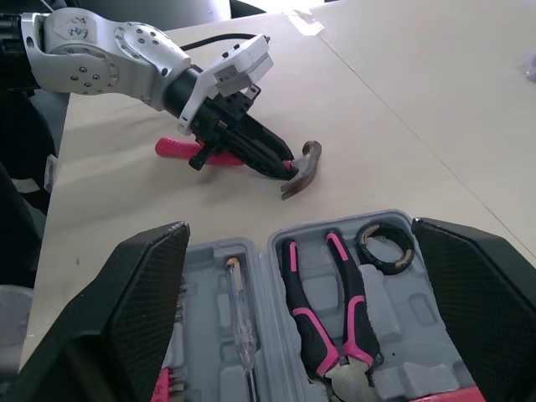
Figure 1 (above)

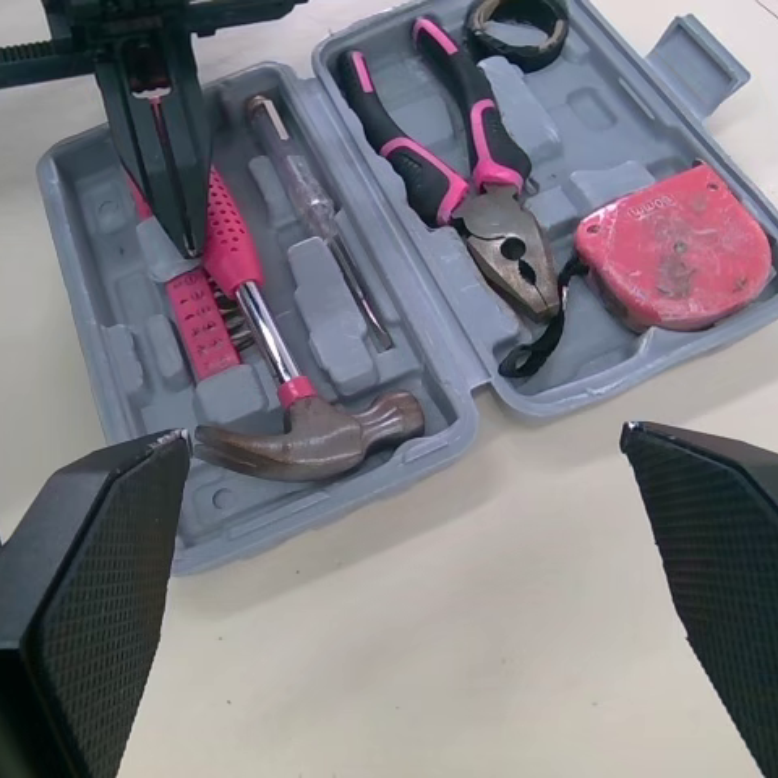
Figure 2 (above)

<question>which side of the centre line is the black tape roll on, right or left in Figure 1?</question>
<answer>right</answer>
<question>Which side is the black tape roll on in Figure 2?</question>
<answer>right</answer>
